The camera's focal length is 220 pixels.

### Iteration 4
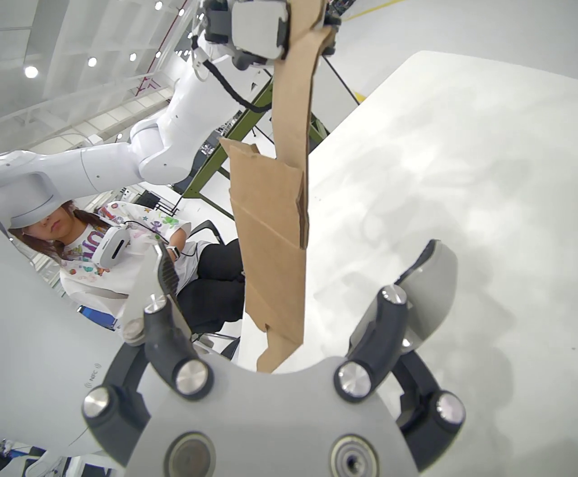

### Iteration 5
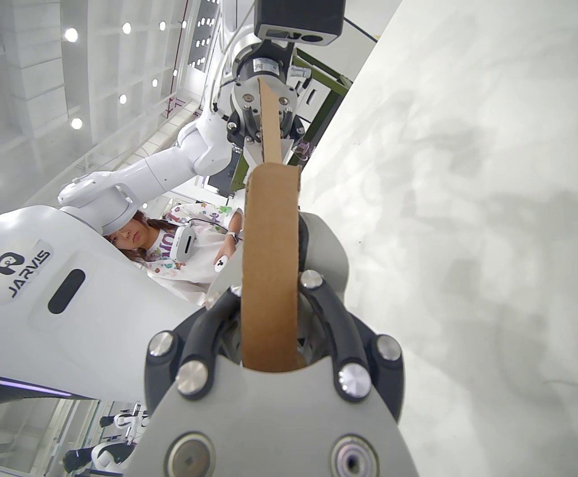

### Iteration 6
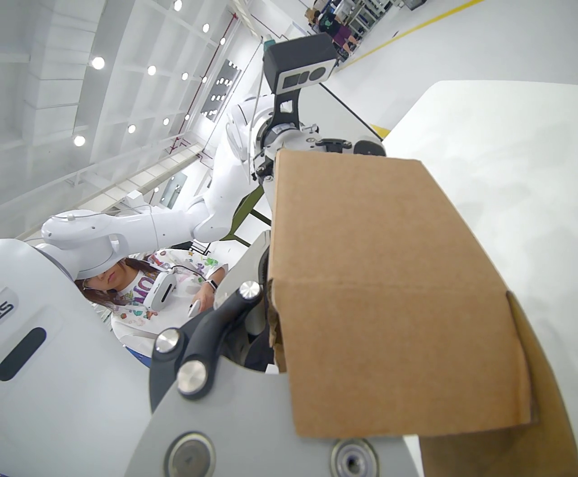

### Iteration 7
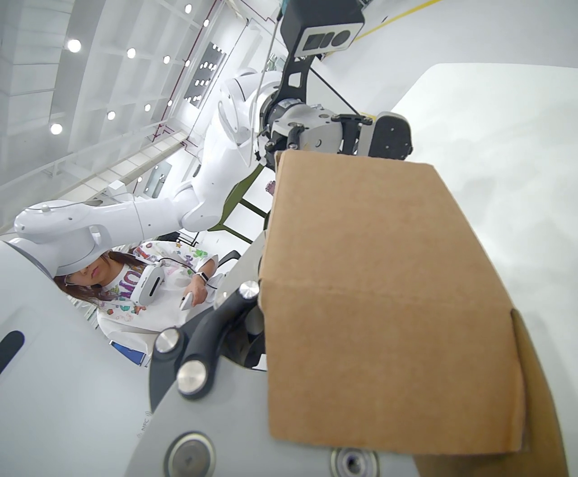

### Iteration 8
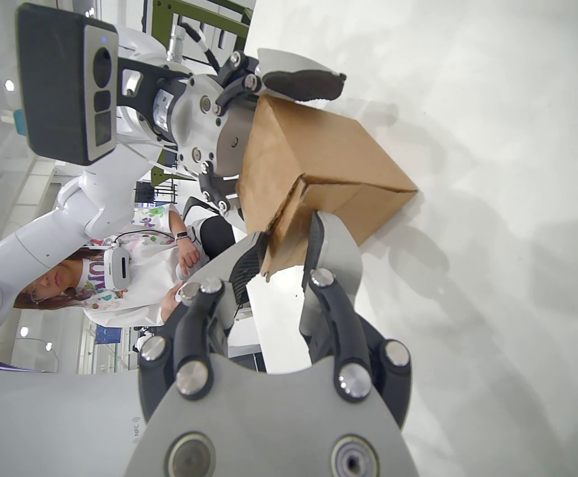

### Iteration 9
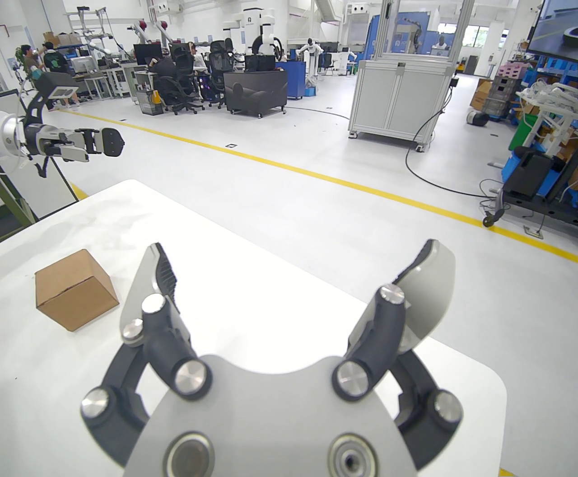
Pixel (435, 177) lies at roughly 2059 mm from the camera.
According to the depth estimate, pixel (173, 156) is 2338 mm from the camera.
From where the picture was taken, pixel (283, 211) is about 1631 mm away.
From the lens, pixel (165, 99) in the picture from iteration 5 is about 6130 mm away.
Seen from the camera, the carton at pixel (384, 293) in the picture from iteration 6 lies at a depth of 65 mm.
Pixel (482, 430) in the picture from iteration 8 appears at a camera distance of 96 mm.
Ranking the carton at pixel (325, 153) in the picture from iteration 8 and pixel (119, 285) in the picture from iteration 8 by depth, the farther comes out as pixel (119, 285) in the picture from iteration 8.
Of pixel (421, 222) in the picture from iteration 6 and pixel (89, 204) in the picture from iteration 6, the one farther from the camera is pixel (89, 204) in the picture from iteration 6.
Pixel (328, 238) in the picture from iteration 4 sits 380 mm from the camera.
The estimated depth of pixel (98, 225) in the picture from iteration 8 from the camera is 386 mm.
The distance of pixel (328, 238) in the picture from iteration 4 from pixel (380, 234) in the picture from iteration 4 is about 101 mm.
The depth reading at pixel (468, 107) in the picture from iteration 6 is 349 mm.
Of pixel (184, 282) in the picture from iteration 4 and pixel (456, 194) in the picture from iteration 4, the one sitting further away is pixel (184, 282) in the picture from iteration 4.
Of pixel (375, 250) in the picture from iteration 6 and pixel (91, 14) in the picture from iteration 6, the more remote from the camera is pixel (91, 14) in the picture from iteration 6.
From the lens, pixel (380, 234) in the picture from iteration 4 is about 297 mm away.
